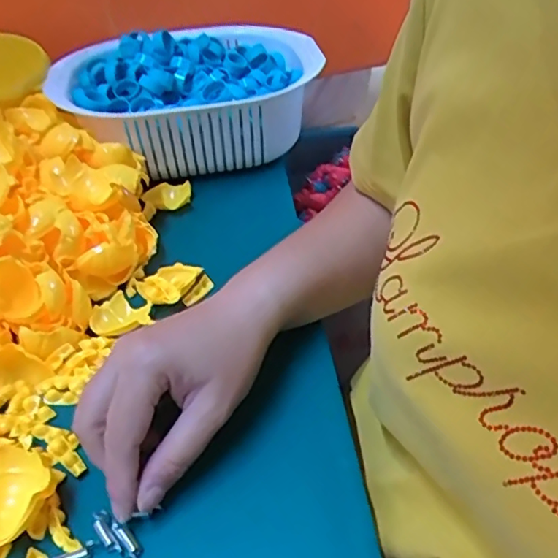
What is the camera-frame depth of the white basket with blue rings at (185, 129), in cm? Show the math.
Edge pixels: (43, 92), (325, 57)
Actual size across the view ≈ 29.0 cm
Size in pixels = √((325 - 43)² + (92 - 57)²) = 284 px
Focal length ≈ 570 px
Distance from the camera = focal length · actual size / size in pixels = 570 · 29.0 / 284 = 58.2 cm
